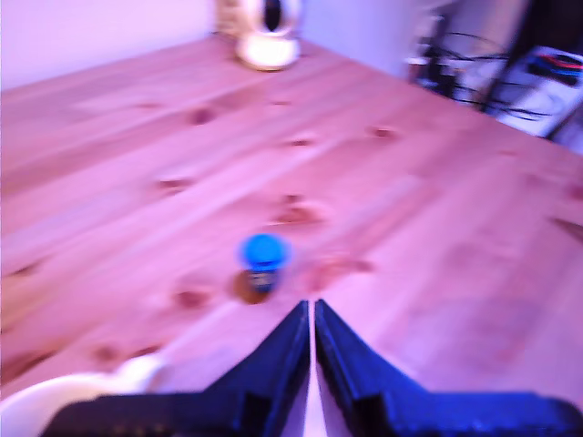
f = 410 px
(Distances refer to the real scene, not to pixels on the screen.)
distance from the spot at 452,263 to the spot at 172,137 is roughly 343 millimetres
Between the spot at 332,370 and the spot at 252,57, the distance is 640 millimetres.
Along the camera's viewing axis, the spot at 360,102 is 591 millimetres out.
The estimated distance from the spot at 529,401 to the spot at 360,102 is 576 millimetres.
As far as I can tell, the spot at 505,156 is 507 millimetres from the camera.
Of the spot at 529,401 and the spot at 452,263, the one farther from the camera is the spot at 452,263.
